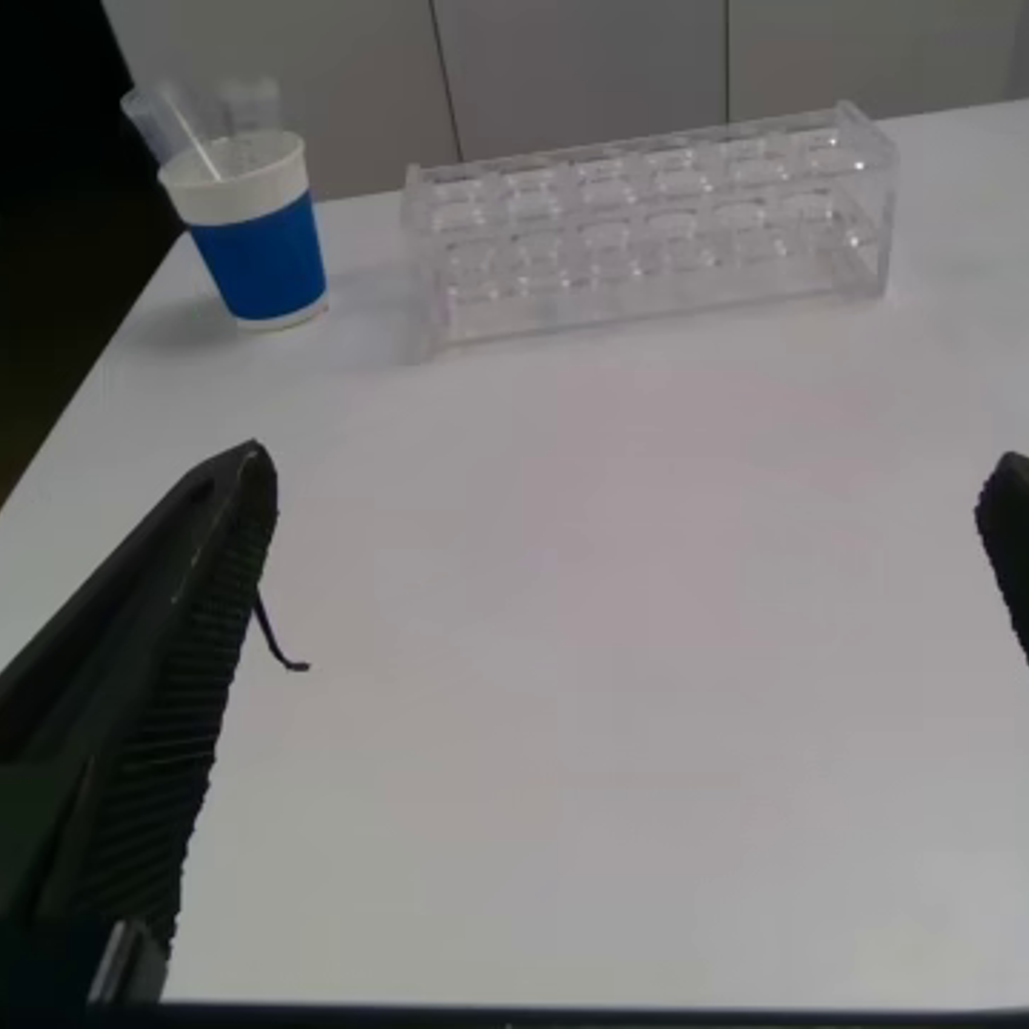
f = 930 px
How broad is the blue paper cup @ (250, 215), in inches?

My estimate is 2.5 in.

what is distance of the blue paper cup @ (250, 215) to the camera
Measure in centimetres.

48.1 cm or so.

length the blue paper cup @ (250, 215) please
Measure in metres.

0.101 m.

